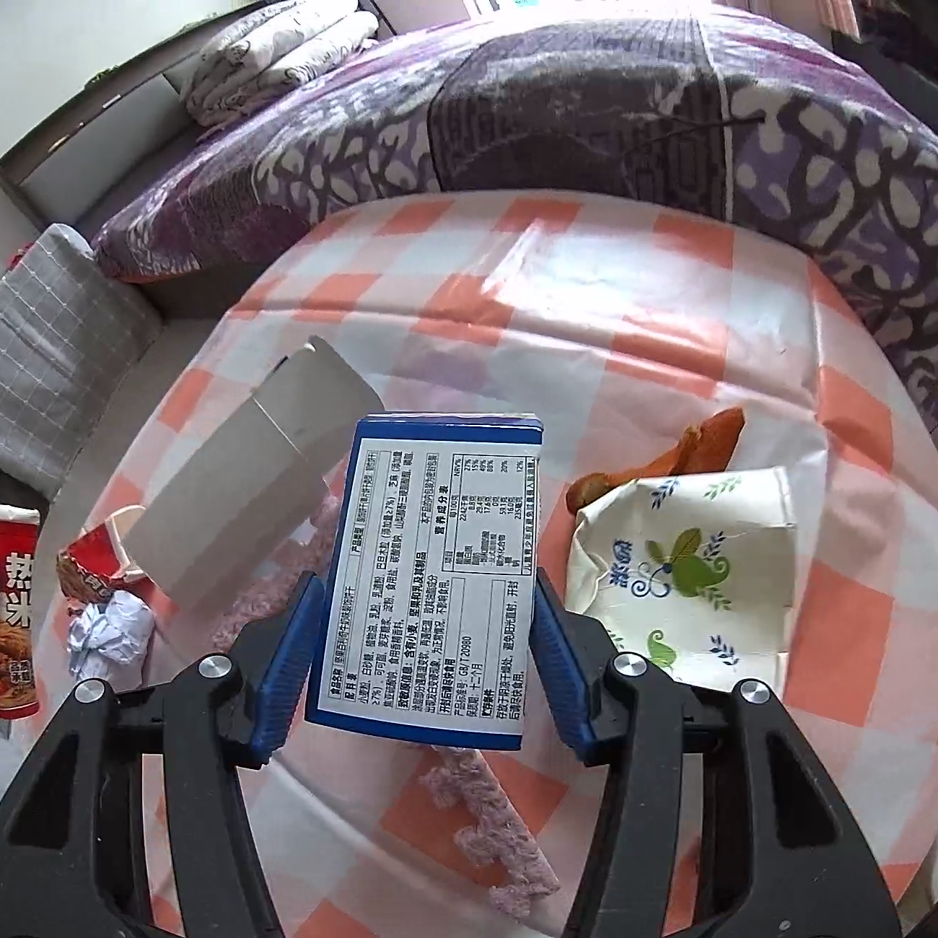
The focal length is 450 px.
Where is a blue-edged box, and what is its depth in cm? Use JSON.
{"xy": [423, 649], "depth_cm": 10.5}
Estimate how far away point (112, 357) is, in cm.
102.9
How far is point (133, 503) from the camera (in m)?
0.298
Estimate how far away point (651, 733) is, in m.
0.057
